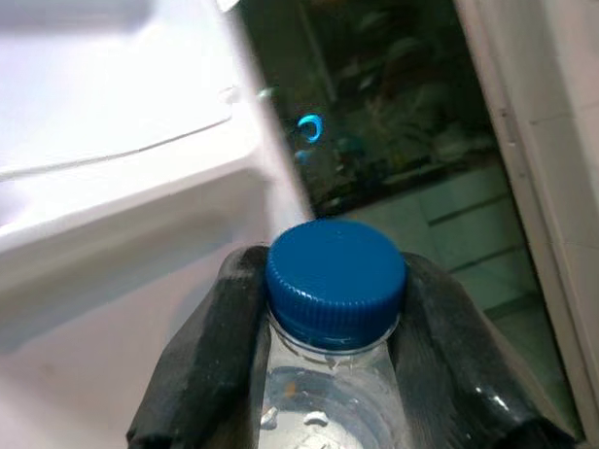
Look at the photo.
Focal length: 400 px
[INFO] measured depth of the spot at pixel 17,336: 19 centimeters
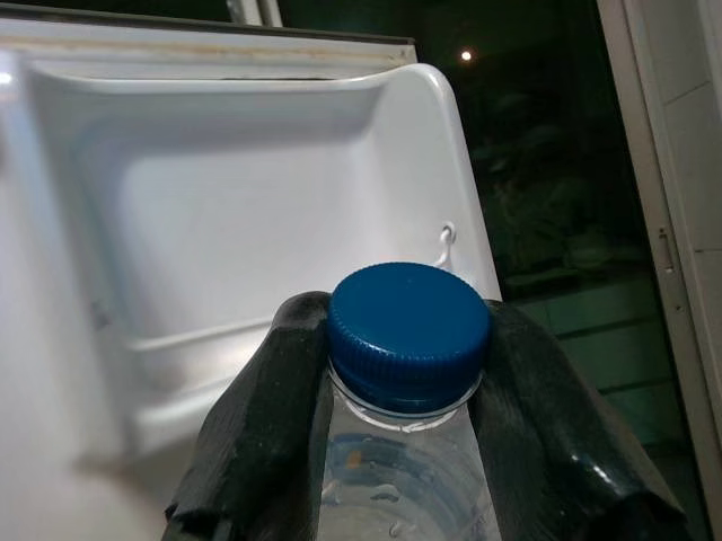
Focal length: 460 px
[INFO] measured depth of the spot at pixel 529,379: 7 centimeters
